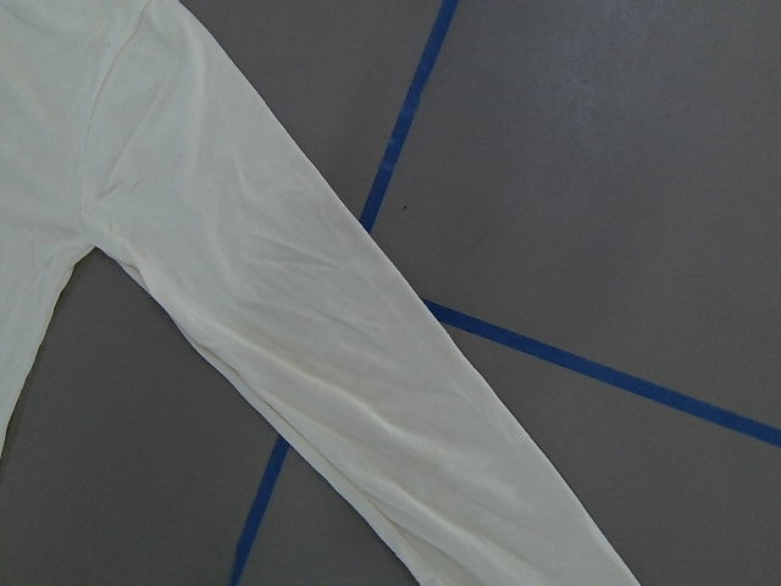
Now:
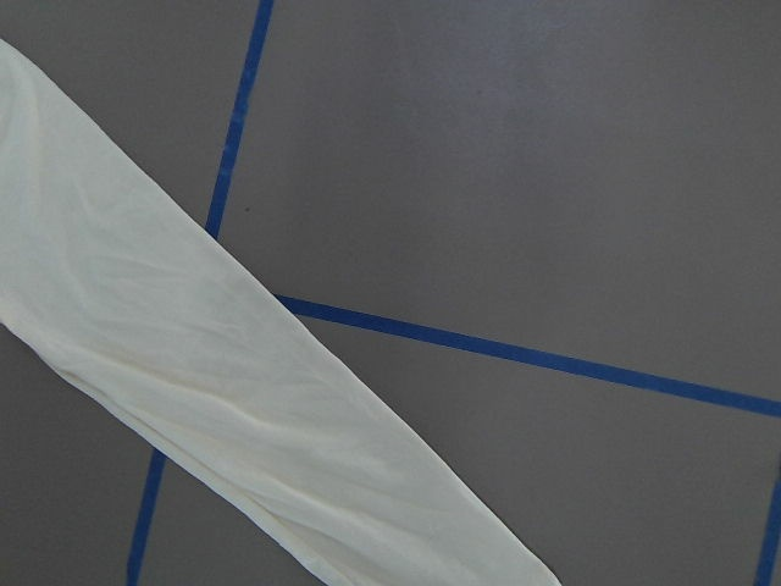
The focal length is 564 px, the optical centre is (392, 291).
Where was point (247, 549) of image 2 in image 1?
[359, 553]
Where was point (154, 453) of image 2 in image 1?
[278, 440]
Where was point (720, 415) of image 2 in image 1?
out of view
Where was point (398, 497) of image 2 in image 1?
[524, 527]
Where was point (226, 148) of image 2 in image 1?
[392, 140]
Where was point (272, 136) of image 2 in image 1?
[442, 134]
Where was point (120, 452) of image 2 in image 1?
[244, 434]
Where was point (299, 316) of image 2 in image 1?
[443, 325]
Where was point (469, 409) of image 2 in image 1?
[612, 448]
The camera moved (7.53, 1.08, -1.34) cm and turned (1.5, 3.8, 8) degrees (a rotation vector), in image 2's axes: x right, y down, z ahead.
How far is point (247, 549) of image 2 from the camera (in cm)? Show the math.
Match in image 1: (359, 553)
Lens distortion: small
With the camera's turn undone = (359, 553) rotated by (-1.5, -3.8, -8) degrees = (359, 577)
Parallax in x = 359 − 247 = 112 px
Pixels from centre = 359 − 392 = -33 px
Depth = (focal length × move right − pixels from centre × move ahead) ÷ parallax = (564 × 7.53 − (-33) × (-1.34)) ÷ 112 = (4246.92 − 44.22) ÷ 112 = 4202.7 ÷ 112 = 37.5 cm
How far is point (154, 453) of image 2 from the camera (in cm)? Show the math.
Match in image 1: (278, 440)
Lens distortion: small
With the camera's turn undone = (278, 440) rotated by (-1.5, -3.8, -8) degrees = (261, 476)
Parallax in x = 261 − 154 = 107 px
Pixels from centre = 261 − 392 = -131 px
Depth = (focal length × move right − pixels from centre × move ahead) ÷ parallax = (564 × 7.53 − (-131) × (-1.34)) ÷ 107 = (4246.92 − 175.54) ÷ 107 = 4071.38 ÷ 107 = 38.1 cm
